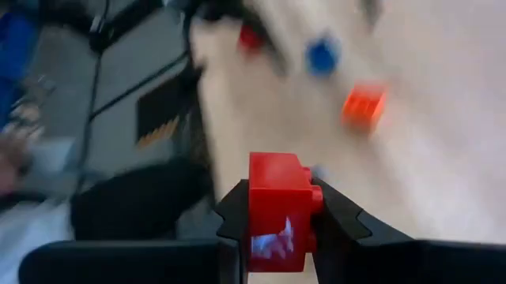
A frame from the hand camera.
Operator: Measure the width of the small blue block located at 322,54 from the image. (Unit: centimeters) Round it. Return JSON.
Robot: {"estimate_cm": 4}
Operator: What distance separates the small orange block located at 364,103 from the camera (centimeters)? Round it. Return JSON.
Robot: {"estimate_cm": 25}
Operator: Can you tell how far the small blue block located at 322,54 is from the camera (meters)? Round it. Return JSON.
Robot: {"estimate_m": 0.30}
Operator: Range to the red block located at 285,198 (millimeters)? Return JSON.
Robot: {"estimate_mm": 76}
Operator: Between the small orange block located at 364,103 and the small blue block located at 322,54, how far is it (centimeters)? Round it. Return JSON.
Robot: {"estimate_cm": 9}
